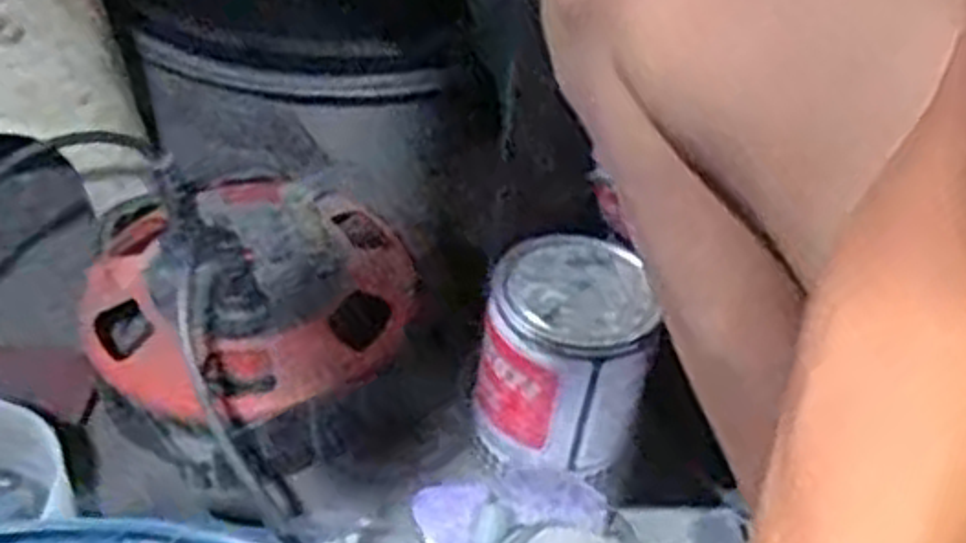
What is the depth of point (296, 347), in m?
0.721
